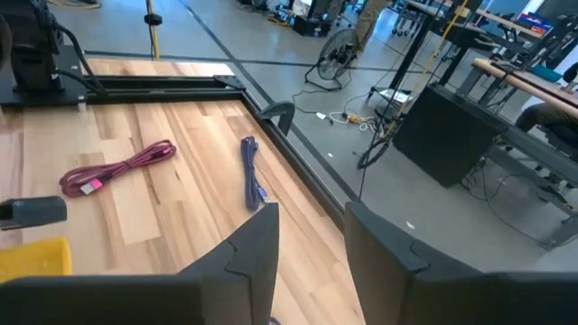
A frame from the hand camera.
> If the gripper were to line up with the yellow basket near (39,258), would it shift left or right? Return JSON.
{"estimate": "left"}
> Suppose you drive the end effector forward by 2.8 inches. Would you still come up short of the yellow basket? Return JSON.
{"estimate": true}
